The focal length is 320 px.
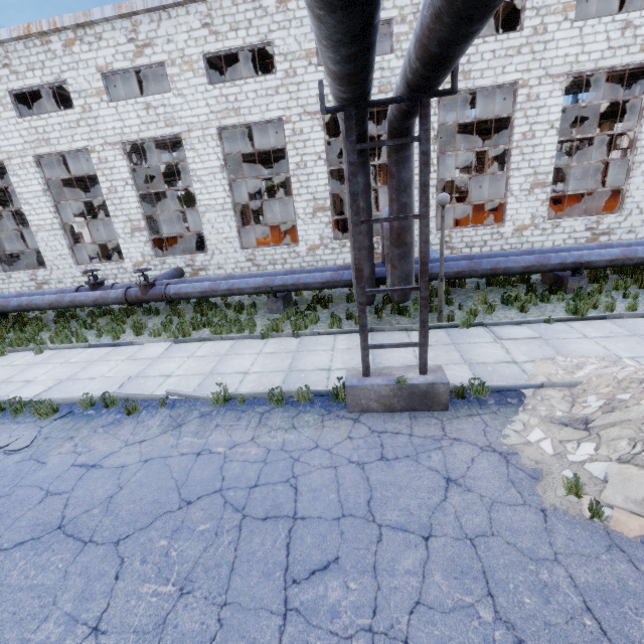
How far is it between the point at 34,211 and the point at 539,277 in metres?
23.0

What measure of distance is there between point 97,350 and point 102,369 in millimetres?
1785

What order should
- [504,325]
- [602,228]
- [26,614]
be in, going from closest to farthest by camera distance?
[26,614] → [504,325] → [602,228]

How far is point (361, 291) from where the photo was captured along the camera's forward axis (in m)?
5.25

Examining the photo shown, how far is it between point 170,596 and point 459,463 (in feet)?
12.5

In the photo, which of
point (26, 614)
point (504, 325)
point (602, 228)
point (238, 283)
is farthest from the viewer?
point (602, 228)

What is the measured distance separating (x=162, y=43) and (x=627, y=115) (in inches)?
1327

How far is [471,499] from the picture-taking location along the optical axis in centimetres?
402

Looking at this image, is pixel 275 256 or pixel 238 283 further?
pixel 275 256

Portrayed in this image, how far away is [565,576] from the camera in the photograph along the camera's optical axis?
3156mm

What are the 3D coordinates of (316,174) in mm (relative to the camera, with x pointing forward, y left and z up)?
(13844, 238, 6338)

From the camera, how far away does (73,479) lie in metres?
5.07

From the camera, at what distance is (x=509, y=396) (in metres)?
5.81

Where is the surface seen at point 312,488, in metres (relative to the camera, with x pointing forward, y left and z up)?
(4.43, 0.13, -2.29)

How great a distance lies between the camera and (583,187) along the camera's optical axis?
2634cm

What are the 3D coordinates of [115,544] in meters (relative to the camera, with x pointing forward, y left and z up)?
(3.97, 2.55, -2.75)

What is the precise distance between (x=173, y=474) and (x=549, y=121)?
54.3ft

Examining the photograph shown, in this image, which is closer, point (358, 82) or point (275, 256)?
point (358, 82)

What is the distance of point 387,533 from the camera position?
12.2ft

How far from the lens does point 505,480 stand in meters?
4.22

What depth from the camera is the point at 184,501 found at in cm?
445

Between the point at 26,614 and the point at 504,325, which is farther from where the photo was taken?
the point at 504,325

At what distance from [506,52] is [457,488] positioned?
14.9 metres
